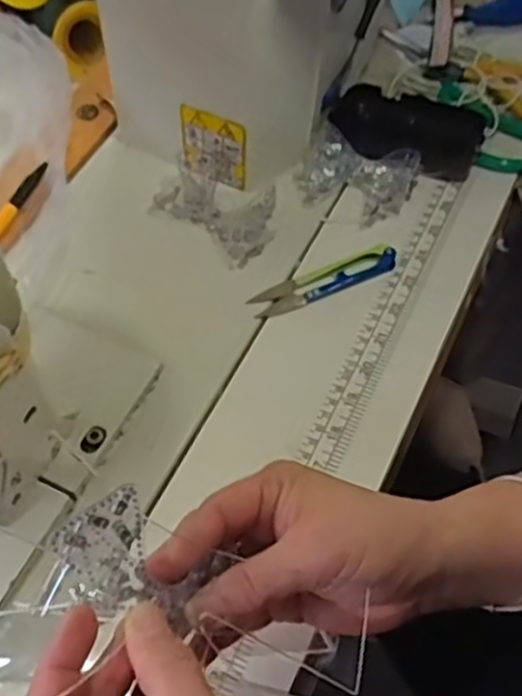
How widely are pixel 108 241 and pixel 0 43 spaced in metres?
0.205

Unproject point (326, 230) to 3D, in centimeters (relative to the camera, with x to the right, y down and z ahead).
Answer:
(4.7, -8.2, 54.9)

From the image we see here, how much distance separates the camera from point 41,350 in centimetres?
48.1

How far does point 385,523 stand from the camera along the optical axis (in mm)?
315

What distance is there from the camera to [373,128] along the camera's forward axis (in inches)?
22.54

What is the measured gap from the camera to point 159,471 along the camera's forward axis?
440 mm

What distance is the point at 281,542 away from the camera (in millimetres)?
310

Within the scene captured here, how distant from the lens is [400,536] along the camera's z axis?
31.0 cm

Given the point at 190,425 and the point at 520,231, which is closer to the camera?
the point at 190,425

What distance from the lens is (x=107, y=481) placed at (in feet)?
1.439

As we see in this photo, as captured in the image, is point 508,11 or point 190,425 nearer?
point 190,425

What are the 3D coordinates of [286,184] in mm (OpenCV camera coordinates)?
(19, -119, 567)

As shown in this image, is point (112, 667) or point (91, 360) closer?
point (112, 667)

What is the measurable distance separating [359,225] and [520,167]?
0.126 m

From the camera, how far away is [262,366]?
25.19 inches

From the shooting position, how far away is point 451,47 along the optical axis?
618 millimetres

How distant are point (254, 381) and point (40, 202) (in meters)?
0.221

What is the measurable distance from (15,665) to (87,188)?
319 millimetres

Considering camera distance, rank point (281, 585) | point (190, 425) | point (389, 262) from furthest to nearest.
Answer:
point (389, 262) > point (190, 425) > point (281, 585)

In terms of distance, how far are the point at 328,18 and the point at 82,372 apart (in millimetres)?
280

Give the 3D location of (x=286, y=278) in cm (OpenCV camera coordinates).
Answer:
(1.8, -4.7, 53.0)

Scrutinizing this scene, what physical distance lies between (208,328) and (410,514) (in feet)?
0.727

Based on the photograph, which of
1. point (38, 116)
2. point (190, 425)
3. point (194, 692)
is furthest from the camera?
point (38, 116)
